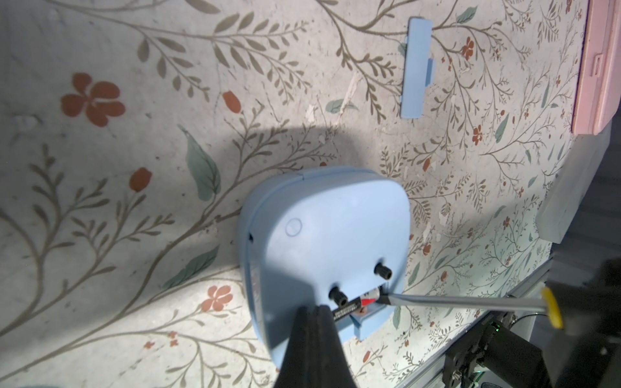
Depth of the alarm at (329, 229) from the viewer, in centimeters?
8.9cm
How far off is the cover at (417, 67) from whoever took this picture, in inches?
5.8in
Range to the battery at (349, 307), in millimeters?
107mm
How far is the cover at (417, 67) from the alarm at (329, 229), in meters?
0.127m
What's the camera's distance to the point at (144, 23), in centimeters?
7.8cm
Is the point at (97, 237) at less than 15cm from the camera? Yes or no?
yes
